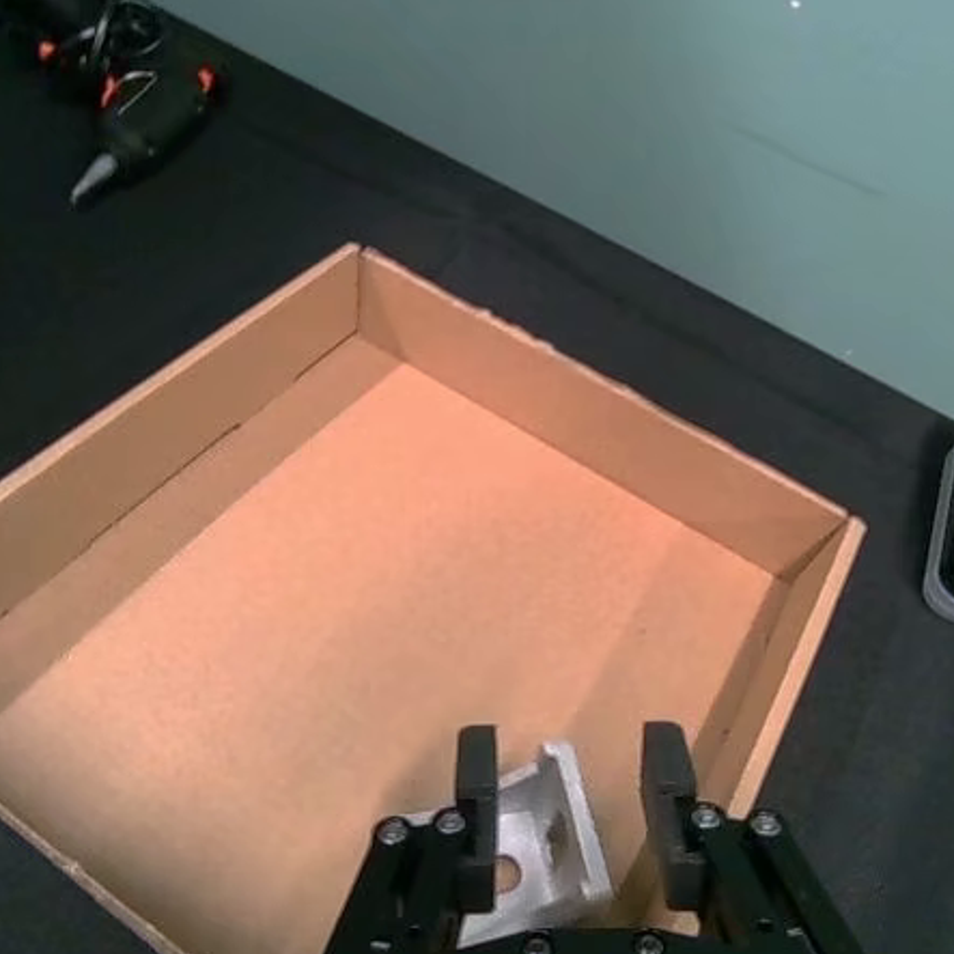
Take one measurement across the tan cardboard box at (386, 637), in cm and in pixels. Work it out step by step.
Physical size: about 21.4 cm
Edges: (62, 864), (688, 426)
Apparent size = sqrt((688 - 62)^2 + (864 - 426)^2) = 764 px
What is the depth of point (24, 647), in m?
0.229
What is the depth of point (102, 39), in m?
0.365
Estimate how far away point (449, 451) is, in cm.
30.3
